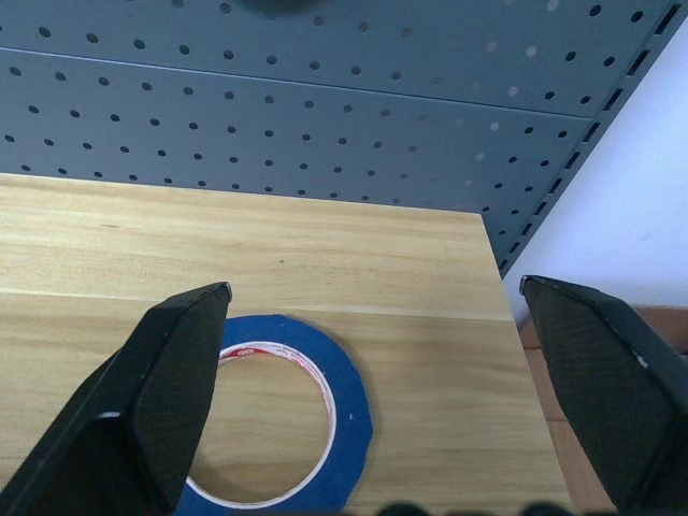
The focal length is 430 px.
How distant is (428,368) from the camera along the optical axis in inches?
9.34

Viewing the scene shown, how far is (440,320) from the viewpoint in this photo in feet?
0.851

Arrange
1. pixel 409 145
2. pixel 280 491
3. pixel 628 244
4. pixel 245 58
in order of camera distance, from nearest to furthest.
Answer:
pixel 280 491, pixel 245 58, pixel 409 145, pixel 628 244

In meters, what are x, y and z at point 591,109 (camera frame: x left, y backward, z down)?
(-0.150, -0.249, -0.090)

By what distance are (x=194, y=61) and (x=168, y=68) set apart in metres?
0.016

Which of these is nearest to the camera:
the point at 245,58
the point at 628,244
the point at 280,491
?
the point at 280,491

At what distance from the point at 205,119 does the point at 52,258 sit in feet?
0.401

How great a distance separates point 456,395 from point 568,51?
193 mm

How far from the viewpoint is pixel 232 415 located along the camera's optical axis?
20.5cm

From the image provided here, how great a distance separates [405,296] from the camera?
0.878 feet

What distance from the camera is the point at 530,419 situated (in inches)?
8.95

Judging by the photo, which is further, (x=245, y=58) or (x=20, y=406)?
(x=245, y=58)

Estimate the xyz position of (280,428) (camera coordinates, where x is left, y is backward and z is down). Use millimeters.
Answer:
(28, -204, 81)

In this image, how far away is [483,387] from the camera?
0.769 feet

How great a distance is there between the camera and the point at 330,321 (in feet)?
0.814

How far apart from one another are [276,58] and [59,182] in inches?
6.89

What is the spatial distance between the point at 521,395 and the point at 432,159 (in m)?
0.154

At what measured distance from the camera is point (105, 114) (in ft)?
0.843

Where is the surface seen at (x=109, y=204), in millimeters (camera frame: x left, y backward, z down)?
(152, -278, -37)

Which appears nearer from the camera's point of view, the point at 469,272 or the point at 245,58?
the point at 245,58

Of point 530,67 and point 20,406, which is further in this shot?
point 530,67

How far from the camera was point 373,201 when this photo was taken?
0.312 meters

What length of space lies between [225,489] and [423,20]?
24.0 cm
